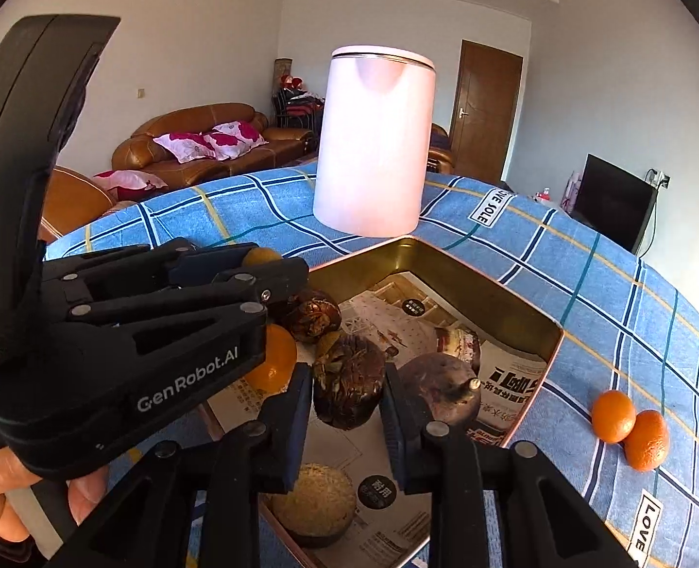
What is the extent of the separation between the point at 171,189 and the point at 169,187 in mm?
21

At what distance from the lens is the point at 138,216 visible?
28.1 centimetres

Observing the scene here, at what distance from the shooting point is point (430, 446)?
0.232 ft

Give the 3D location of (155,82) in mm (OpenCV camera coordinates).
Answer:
(-1752, -1874, 1821)

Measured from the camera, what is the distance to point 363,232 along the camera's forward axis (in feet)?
1.101

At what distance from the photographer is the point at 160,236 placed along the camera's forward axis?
28.0 cm

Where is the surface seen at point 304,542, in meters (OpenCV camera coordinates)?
(-0.016, 0.095, 0.078)

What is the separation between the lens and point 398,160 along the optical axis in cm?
29.7

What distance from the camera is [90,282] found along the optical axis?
8.8 cm

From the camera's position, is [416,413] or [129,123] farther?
[129,123]

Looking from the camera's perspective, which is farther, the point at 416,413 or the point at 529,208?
the point at 529,208

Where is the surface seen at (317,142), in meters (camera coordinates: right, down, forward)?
(-0.379, -1.753, 3.380)

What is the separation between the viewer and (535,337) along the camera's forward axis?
18.3 centimetres

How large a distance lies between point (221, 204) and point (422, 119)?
252 millimetres

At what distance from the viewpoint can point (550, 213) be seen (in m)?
0.339

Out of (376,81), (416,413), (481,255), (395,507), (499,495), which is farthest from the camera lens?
(481,255)

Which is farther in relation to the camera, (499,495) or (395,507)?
(395,507)

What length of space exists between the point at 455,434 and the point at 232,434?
0.206 feet

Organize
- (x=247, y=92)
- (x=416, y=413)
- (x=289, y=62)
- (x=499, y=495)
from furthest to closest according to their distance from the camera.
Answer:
(x=289, y=62)
(x=247, y=92)
(x=416, y=413)
(x=499, y=495)

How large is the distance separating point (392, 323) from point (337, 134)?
0.692 feet

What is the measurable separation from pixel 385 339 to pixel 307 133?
3.556 metres

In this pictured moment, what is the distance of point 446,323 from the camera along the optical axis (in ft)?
0.733

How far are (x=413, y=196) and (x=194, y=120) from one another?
2754 millimetres
